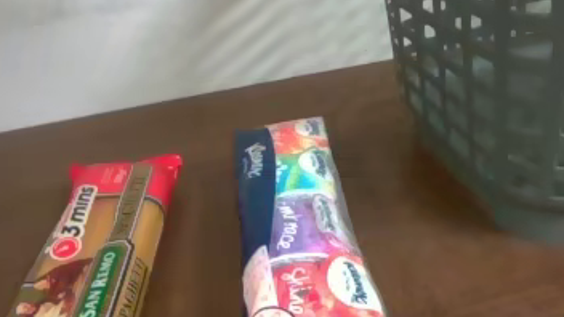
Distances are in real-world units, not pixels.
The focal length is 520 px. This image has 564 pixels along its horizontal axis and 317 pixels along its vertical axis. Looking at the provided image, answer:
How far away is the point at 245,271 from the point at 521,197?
0.175 metres

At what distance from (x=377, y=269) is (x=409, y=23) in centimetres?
18.4

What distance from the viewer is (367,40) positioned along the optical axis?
613 mm

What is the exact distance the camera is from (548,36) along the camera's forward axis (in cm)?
24.4

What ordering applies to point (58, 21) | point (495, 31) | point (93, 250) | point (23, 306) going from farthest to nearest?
1. point (58, 21)
2. point (93, 250)
3. point (23, 306)
4. point (495, 31)

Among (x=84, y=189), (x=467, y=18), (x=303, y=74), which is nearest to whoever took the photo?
(x=467, y=18)

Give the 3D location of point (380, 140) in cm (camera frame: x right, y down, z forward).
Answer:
(9.0, -1.7, 47.5)

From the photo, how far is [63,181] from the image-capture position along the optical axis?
0.493 meters

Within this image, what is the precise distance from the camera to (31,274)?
338 millimetres

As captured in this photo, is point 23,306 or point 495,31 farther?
point 23,306

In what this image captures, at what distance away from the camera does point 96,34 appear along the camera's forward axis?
0.567 m

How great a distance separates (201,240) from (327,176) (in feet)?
0.384

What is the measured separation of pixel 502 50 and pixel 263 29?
36.2cm

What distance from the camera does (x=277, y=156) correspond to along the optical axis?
0.360 metres

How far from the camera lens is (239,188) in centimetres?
34.1

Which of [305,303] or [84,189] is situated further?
[84,189]

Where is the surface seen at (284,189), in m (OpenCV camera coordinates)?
(0.002, 0.020, 0.325)

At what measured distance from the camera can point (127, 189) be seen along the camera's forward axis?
39.4cm

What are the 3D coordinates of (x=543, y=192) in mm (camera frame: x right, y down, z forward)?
(155, 20, 303)

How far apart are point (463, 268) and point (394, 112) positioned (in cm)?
21.9

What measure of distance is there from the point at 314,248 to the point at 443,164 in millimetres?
193

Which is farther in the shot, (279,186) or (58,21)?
(58,21)

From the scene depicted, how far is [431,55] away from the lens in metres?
0.362
